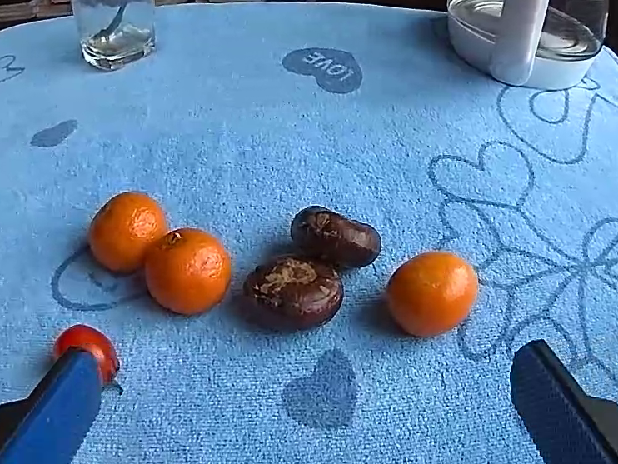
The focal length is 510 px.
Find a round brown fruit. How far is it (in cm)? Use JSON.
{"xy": [350, 243], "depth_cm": 22.7}
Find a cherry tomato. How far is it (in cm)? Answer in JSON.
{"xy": [77, 334], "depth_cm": 18.6}
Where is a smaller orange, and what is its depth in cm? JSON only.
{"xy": [127, 225], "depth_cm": 22.6}
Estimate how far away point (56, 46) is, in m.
0.435
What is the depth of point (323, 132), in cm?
33.2
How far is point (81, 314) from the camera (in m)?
0.219
